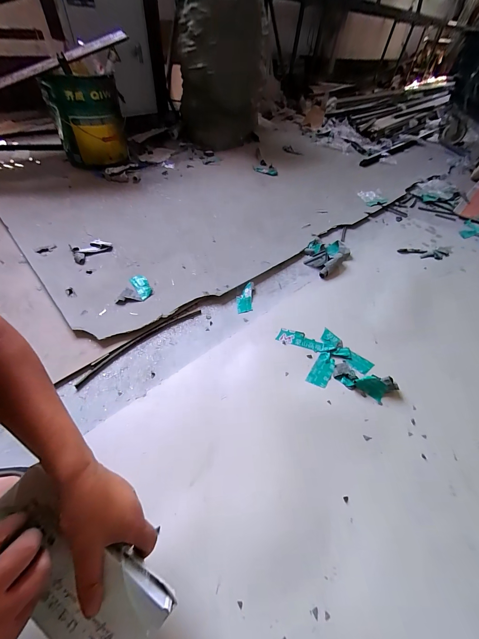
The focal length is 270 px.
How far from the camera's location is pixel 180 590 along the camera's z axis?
1.128 ft

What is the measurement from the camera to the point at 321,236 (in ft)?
3.143

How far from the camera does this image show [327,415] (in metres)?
0.511

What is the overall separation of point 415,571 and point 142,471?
0.423m

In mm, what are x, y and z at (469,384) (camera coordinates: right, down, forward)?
(495, 139, 571)

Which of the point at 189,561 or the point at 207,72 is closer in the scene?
the point at 189,561

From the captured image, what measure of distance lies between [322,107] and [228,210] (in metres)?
1.608

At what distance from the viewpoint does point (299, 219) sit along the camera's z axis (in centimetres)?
100.4

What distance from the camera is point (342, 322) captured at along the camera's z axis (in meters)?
0.675

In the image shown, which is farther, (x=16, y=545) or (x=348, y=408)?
(x=348, y=408)

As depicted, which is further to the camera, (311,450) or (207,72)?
(207,72)

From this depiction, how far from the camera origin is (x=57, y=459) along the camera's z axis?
268 mm

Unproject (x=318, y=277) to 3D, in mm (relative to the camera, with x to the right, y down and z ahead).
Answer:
(237, -126, 792)

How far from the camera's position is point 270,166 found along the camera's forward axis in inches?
54.51

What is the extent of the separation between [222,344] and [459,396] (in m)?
0.515

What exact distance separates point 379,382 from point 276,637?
16.44 inches

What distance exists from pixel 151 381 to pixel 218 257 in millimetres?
443

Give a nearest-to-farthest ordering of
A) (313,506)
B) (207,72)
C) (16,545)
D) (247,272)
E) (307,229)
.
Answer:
(16,545), (313,506), (247,272), (307,229), (207,72)

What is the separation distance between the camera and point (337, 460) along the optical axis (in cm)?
45.8

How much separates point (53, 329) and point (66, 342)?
0.197ft

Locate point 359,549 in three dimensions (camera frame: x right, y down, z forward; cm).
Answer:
(17.4, 33.4, 38.6)

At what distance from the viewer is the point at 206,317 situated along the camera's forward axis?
2.197ft

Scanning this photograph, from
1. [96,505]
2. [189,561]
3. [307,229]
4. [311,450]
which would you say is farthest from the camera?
[307,229]
